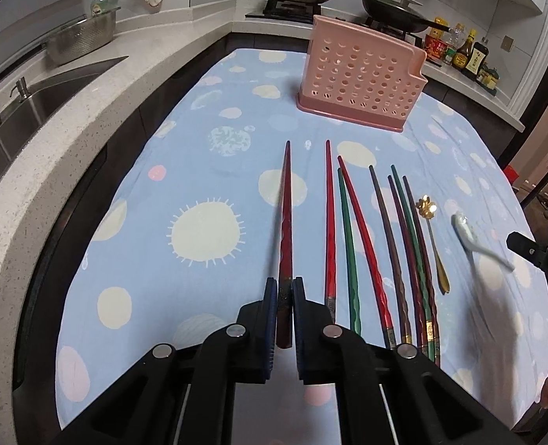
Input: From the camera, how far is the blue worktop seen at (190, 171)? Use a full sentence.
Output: From where the picture was taken, the blue worktop seen at (190, 171) is about 0.236 m away.
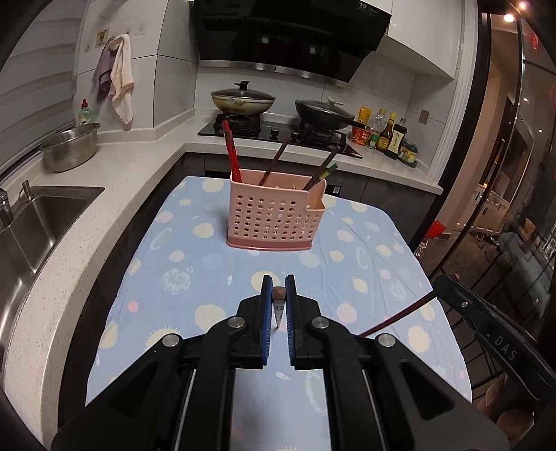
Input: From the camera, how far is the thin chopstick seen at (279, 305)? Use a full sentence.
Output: From where the picture was taken, the thin chopstick seen at (279, 305) is about 0.132 m away.
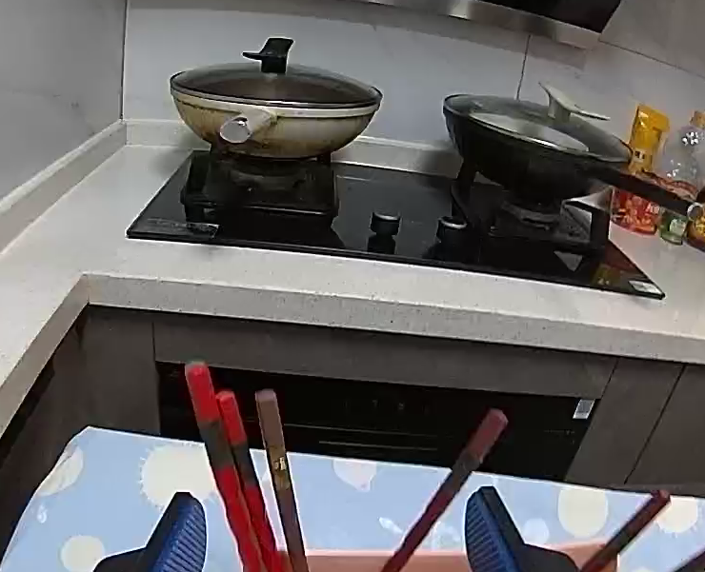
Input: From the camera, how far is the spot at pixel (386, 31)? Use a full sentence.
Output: From where the picture was taken, the spot at pixel (386, 31) is about 1.065 m away.
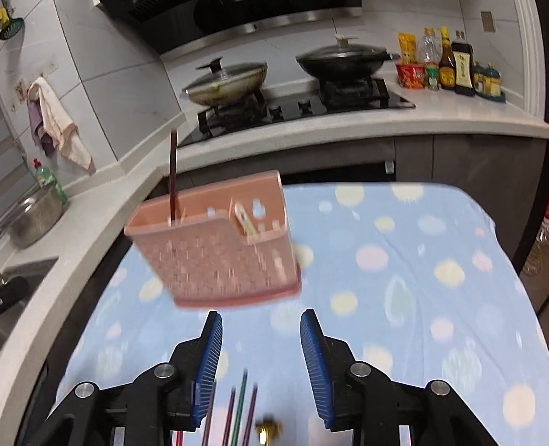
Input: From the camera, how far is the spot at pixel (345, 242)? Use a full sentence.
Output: From where the picture was taken, the spot at pixel (345, 242) is about 0.396 m away.
